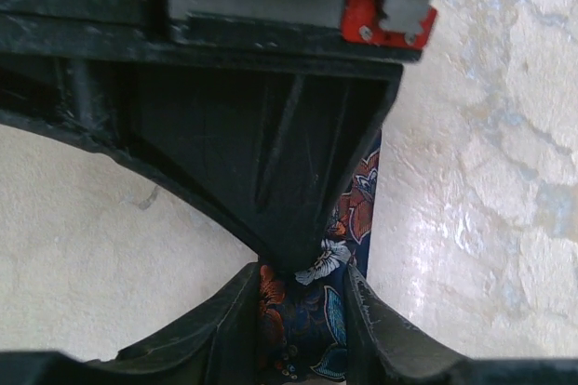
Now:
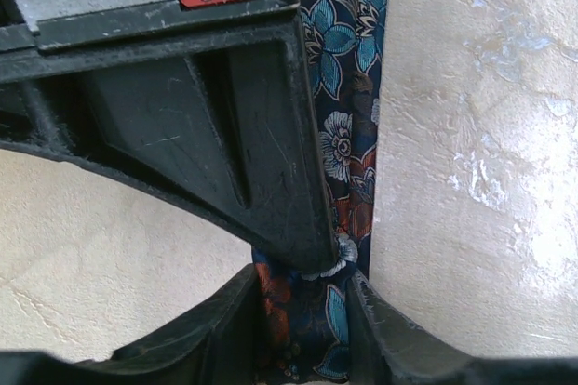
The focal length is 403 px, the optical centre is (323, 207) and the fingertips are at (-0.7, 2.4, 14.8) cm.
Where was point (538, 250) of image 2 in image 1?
[507, 296]
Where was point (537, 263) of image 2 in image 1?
[506, 307]
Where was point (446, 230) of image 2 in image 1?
[434, 272]
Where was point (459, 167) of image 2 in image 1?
[448, 217]
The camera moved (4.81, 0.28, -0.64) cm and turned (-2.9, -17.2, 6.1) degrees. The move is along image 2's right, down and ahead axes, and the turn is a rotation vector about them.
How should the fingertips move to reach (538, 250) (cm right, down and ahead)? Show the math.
Match in image 1: (507, 296)
Lens distortion: small
With the camera's turn undone = (507, 296) rotated by (2.9, 17.2, -6.1) degrees = (689, 260)
Shift in x = 689 - 538 = 151 px
Pixels from centre = 689 - 323 = 366 px
Depth = (focal length * move right - pixels from centre * move ahead) / shift = (403 * 4.81 - 366 * (-0.64)) / 151 = (1938.43 - (-234.24)) / 151 = 2172.67 / 151 = 14.4 cm
Right of the camera = (x - centre x) * depth / focal length = (538 - 323) * 14.4 / 403 = 7.7 cm
Down from the camera = (y - centre y) * depth / focal length = (250 - 207) * 14.4 / 403 = 1.5 cm
From the fingertips = (right, down, depth) - fingertips = (7.7, 1.5, 14.4) - (-0.7, 2.4, 14.8) = (8.4, -0.9, -0.4) cm
Between the fingers? no
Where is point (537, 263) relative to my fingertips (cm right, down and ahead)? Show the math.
Match in image 1: (506, 307)
Lens distortion: small
With the camera's turn undone = (506, 307) rotated by (2.9, 17.2, -6.1) degrees = (689, 274)
Shift in x = 689 - 537 = 152 px
Pixels from centre = 689 - 323 = 366 px
Depth = (focal length * move right - pixels from centre * move ahead) / shift = (403 * 4.81 - 366 * (-0.64)) / 152 = (1938.43 - (-234.24)) / 152 = 2172.67 / 152 = 14.3 cm
Right of the camera = (x - centre x) * depth / focal length = (537 - 323) * 14.3 / 403 = 7.6 cm
Down from the camera = (y - centre y) * depth / focal length = (263 - 207) * 14.3 / 403 = 2.0 cm
From the fingertips = (right, down, depth) - fingertips = (7.6, 2.0, 14.3) - (-0.7, 2.4, 14.8) = (8.3, -0.4, -0.5) cm
Between the fingers? no
